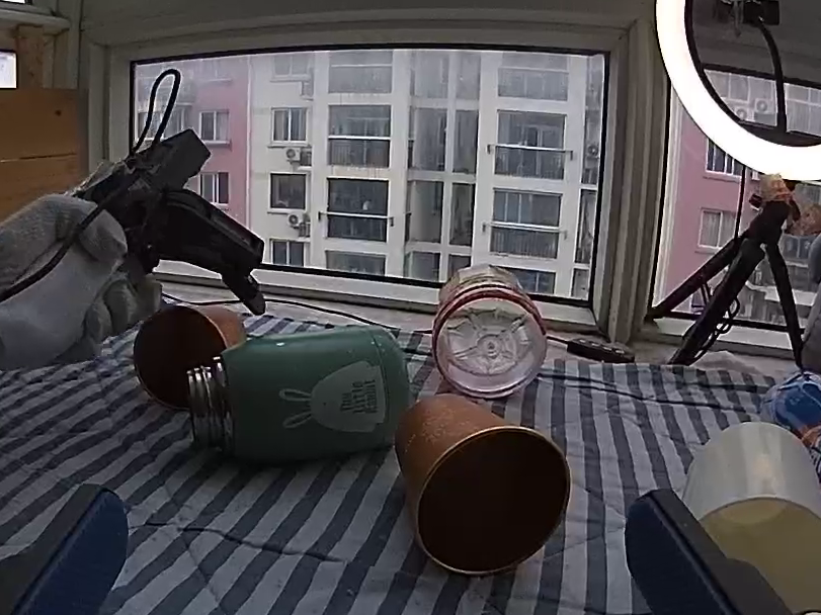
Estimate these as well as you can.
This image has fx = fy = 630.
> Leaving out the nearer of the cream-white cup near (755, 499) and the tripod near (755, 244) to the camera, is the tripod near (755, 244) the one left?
Yes
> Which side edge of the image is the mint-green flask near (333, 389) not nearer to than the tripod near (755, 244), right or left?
Right
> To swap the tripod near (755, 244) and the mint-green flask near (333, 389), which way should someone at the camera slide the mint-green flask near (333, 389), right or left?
Right
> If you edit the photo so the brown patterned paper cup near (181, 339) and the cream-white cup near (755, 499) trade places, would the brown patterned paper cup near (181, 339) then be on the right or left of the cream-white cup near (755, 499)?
Right
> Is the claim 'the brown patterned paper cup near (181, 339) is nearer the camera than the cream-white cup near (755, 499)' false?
Yes
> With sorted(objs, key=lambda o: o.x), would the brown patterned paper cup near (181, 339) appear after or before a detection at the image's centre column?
Before
